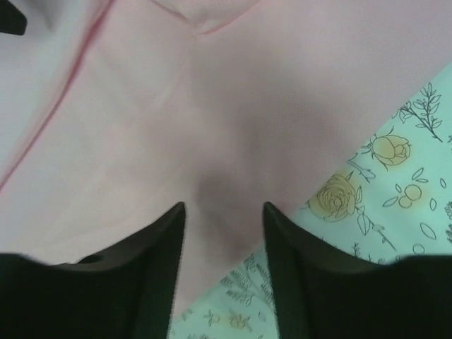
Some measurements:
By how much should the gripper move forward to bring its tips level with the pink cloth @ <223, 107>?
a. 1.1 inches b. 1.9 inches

b.

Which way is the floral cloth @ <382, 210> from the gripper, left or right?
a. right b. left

a.

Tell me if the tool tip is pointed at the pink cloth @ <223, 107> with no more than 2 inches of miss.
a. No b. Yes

b.

